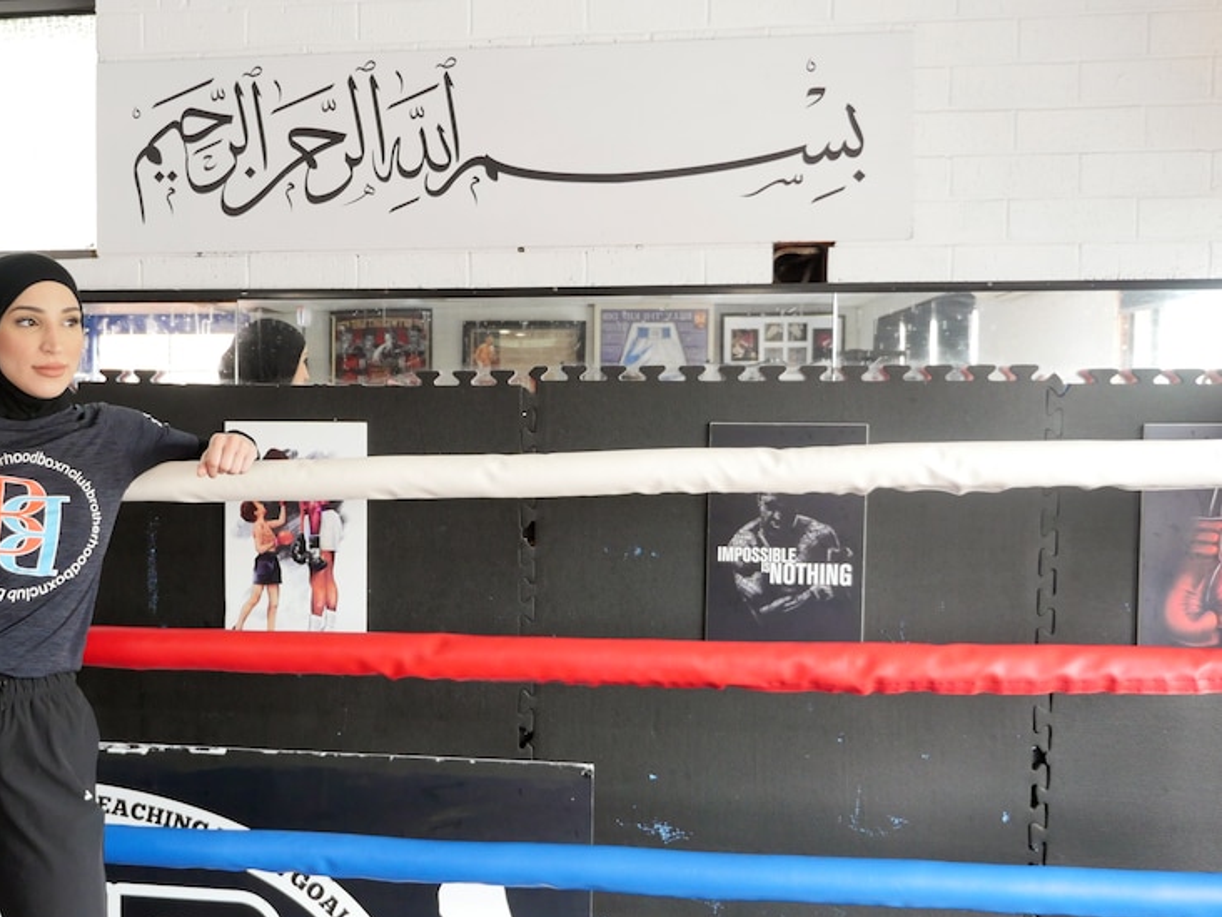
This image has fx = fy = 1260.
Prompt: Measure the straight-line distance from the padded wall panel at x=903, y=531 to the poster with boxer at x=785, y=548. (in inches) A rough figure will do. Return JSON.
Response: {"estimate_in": 9}

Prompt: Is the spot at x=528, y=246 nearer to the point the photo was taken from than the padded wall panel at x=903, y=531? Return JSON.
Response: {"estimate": false}

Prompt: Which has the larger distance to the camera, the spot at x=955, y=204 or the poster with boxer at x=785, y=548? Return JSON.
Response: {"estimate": "spot at x=955, y=204"}

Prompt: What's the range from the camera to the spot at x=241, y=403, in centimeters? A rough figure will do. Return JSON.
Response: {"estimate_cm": 259}

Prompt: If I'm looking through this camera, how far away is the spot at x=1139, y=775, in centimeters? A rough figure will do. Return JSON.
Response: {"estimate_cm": 241}

